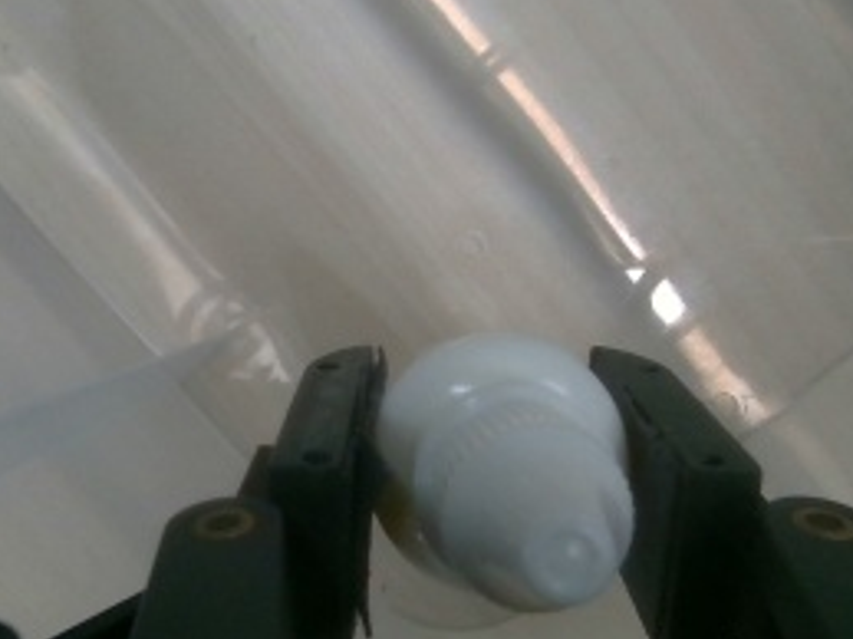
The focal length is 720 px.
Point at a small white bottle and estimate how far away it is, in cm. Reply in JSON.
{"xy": [508, 462], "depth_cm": 7.2}
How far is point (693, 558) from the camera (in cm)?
7.5
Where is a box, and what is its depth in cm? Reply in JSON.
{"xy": [772, 159], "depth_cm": 15.5}
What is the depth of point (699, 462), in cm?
7.5
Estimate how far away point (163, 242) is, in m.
0.154
